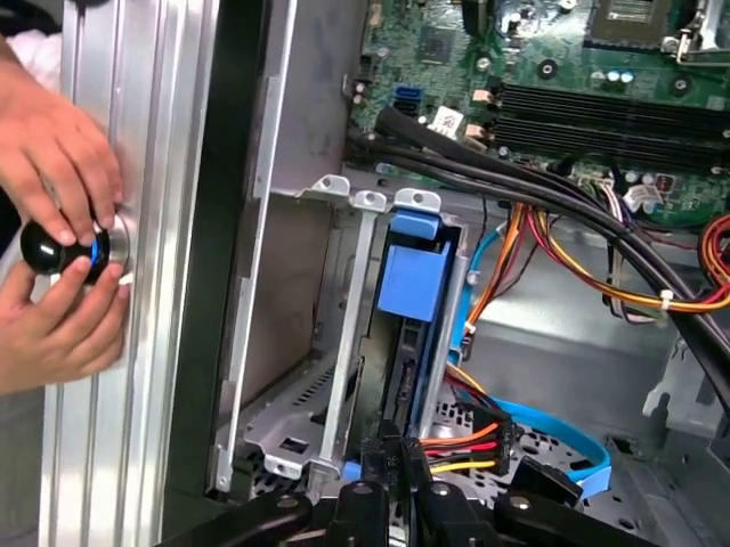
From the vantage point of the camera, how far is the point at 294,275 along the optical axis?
0.931ft

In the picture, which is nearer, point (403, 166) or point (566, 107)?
point (403, 166)

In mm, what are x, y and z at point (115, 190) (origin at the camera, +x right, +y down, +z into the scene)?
(-211, -74, 379)

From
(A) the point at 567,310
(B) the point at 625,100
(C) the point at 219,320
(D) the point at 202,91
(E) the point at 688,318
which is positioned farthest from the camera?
(D) the point at 202,91

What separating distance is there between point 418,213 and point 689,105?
0.675ft

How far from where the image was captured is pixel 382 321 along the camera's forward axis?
18.0cm

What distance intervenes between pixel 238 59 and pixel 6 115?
28.9 centimetres

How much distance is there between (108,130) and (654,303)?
1.377 feet

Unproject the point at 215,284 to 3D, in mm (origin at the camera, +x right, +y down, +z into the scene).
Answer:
(-58, 2, 174)

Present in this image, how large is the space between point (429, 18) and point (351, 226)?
147 mm

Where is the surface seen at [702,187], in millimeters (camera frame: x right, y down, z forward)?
(200, -54, 264)

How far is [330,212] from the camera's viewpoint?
1.068 ft

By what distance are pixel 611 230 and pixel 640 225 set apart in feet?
0.22

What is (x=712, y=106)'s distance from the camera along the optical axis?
25.7 cm

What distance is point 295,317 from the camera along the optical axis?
297 millimetres

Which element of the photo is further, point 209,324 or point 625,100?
point 625,100

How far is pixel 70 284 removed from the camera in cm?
35.4

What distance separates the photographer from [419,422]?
189 mm

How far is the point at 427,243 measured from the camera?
0.574 feet

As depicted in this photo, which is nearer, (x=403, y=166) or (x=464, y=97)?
(x=403, y=166)

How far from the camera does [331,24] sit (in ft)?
0.84

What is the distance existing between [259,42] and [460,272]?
4.41 inches

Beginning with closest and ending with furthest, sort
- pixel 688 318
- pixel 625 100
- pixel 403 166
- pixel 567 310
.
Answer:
pixel 688 318 → pixel 403 166 → pixel 625 100 → pixel 567 310
